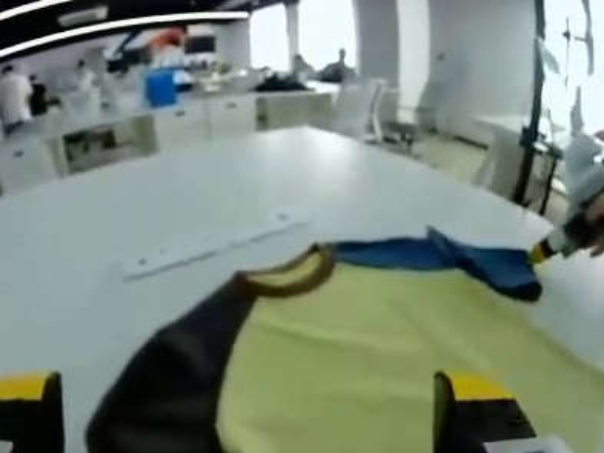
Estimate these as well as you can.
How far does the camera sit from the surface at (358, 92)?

Roughly 241 cm

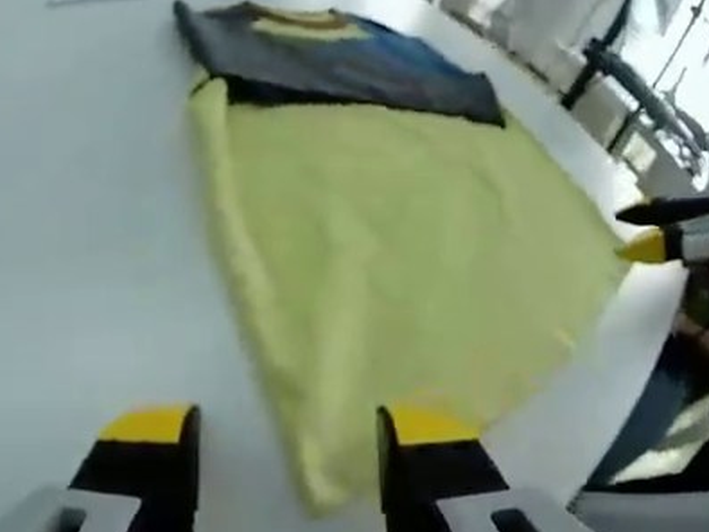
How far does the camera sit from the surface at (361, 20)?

Roughly 40 cm

